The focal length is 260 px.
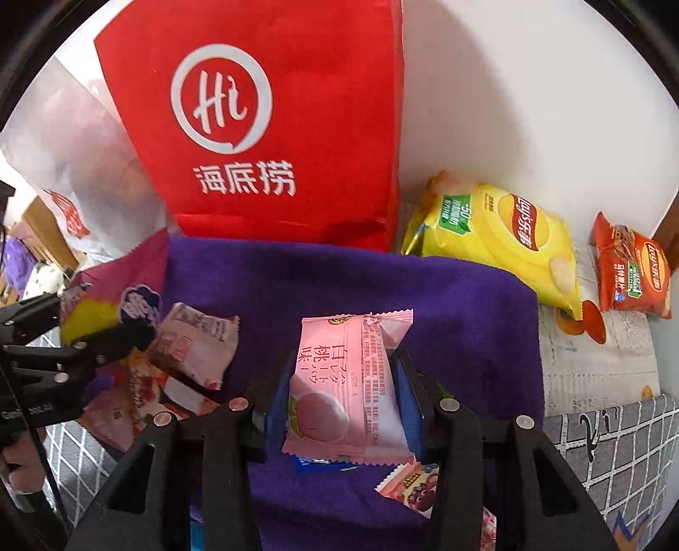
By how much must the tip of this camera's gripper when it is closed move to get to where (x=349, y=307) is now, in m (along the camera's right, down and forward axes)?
(0.002, -0.022, 0.068)

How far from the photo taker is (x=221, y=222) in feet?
0.71

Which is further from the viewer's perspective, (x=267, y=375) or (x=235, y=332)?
(x=235, y=332)

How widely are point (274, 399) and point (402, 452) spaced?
0.165ft

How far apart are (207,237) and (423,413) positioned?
0.23 m

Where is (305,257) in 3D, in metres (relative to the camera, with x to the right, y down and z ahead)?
(-0.030, -0.024, 0.200)

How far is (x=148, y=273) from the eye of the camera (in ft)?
0.47

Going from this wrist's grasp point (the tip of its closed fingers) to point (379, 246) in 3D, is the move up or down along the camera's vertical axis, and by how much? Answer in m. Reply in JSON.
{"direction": "up", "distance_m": 0.069}

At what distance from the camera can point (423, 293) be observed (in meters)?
0.19

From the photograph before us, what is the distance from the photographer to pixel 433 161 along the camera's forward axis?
0.784 ft

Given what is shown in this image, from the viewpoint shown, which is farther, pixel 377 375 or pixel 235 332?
pixel 235 332

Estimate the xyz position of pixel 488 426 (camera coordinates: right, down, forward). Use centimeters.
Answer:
(4.7, 4.5, 6.7)

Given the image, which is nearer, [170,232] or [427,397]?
[427,397]

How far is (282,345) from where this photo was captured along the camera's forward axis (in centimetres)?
18.5

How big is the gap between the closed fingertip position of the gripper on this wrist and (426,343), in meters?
0.08

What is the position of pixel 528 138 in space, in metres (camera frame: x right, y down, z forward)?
(0.187, -0.153, 0.184)

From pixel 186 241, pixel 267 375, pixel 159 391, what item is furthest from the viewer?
pixel 186 241

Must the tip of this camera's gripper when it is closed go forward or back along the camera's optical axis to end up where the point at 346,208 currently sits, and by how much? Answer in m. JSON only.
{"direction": "forward", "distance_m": 0.045}

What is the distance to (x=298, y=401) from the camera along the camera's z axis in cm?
9.5

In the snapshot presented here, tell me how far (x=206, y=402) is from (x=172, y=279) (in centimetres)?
13.7

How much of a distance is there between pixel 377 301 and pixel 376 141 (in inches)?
4.49

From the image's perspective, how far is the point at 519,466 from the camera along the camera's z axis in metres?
0.05

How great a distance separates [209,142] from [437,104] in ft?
0.66

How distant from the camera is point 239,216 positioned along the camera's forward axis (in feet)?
0.68

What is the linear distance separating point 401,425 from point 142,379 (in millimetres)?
143

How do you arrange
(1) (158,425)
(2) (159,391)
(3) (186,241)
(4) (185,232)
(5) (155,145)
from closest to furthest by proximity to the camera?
(1) (158,425) → (2) (159,391) → (5) (155,145) → (3) (186,241) → (4) (185,232)

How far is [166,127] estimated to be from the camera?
139 mm
